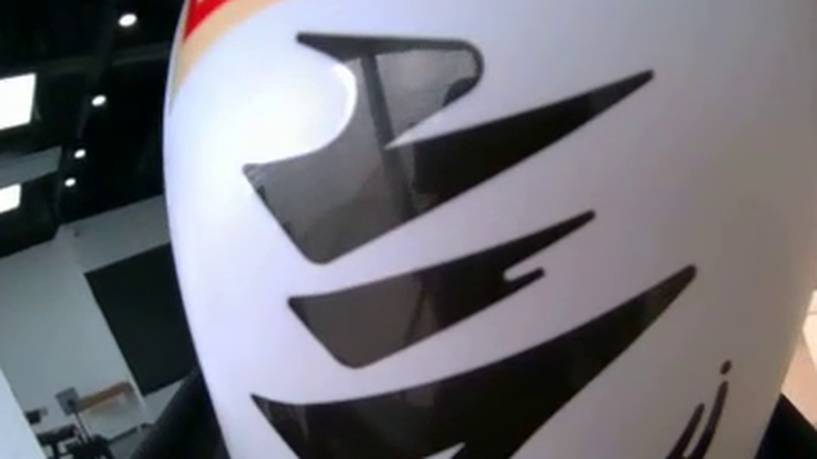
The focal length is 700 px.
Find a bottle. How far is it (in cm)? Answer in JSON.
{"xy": [504, 311], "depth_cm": 5.8}
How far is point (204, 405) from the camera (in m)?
0.10
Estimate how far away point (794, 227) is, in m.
0.06
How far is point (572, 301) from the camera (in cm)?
5.8
